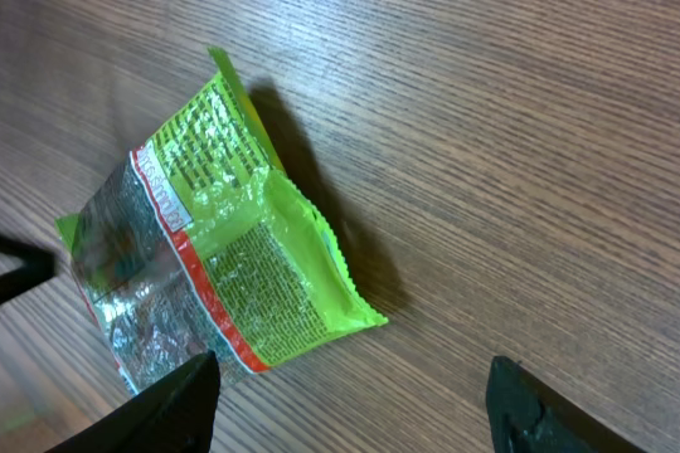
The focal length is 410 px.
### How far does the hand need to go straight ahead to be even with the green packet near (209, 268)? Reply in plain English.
3.6 inches ahead.

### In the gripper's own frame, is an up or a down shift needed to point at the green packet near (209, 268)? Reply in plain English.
Go down.

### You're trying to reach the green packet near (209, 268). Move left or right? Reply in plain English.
Looks like left.

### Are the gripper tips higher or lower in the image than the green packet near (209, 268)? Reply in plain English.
In the image, the gripper tips appear lower than the green packet near (209, 268).

